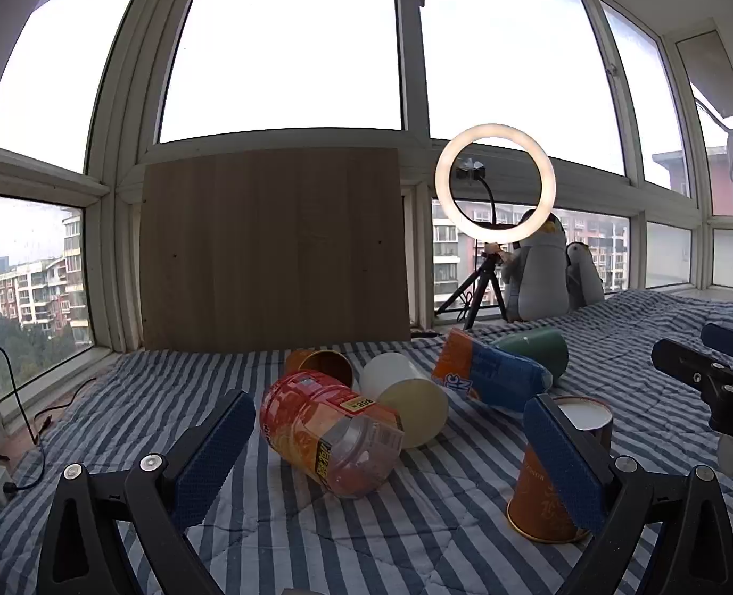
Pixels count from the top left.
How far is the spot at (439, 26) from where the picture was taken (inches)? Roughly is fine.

About 27 in from the camera.

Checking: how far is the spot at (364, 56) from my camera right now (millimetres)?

Its depth is about 652 mm.

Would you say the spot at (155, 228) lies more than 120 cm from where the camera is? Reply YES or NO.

NO

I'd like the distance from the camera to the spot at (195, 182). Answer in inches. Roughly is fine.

23 in from the camera.

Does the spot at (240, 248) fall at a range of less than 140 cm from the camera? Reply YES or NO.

YES

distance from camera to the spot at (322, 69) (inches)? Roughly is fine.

Looks like 25 in.

